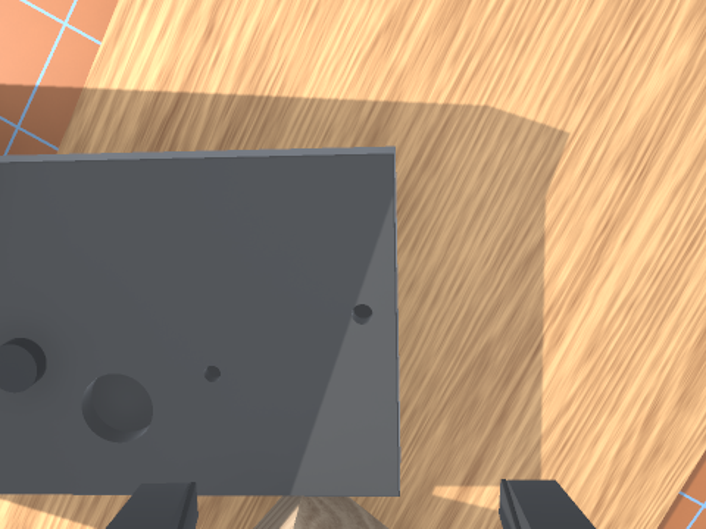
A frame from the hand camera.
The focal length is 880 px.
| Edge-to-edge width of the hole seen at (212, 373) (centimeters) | 0.6 cm |
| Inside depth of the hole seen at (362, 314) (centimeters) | 0.8 cm |
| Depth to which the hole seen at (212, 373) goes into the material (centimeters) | 0.6 cm |
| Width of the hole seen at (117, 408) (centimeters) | 2.5 cm |
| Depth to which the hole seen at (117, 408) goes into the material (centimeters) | 1.0 cm |
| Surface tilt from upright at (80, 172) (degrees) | 90 deg |
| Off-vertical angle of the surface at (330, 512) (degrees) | 0 deg |
